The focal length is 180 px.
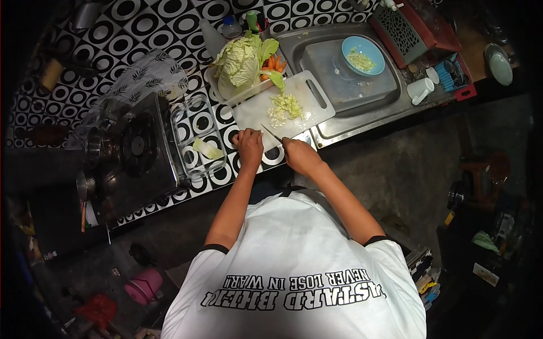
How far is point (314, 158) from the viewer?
16.07 inches

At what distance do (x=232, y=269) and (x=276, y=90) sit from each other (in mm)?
553

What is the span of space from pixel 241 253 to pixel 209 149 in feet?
1.37

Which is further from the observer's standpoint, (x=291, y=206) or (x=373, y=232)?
(x=291, y=206)

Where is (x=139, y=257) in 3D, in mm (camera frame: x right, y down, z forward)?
(-1569, 1036, 1418)

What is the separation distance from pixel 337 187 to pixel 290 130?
27.9 cm

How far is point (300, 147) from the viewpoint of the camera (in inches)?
16.46

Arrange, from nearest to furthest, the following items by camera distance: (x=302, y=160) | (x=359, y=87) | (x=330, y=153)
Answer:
(x=302, y=160)
(x=359, y=87)
(x=330, y=153)

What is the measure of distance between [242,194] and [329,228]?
240mm

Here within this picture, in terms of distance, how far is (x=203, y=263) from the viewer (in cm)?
27.7

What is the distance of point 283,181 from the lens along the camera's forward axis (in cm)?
137.6

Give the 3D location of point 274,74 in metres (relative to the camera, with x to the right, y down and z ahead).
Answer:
(0.005, -0.294, 0.477)

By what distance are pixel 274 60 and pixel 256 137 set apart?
26.8 cm

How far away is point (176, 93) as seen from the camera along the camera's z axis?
1.940 feet

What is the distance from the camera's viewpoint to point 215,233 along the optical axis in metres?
0.36

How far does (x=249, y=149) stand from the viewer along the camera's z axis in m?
0.51

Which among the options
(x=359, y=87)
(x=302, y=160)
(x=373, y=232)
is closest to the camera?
(x=373, y=232)

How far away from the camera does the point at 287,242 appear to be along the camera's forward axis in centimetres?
29.9

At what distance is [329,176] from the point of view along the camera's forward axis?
1.281 ft

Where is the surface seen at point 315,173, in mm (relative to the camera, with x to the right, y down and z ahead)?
(100, 7, 399)

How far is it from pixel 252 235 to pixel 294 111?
0.41 metres

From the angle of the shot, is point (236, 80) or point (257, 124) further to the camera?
point (257, 124)
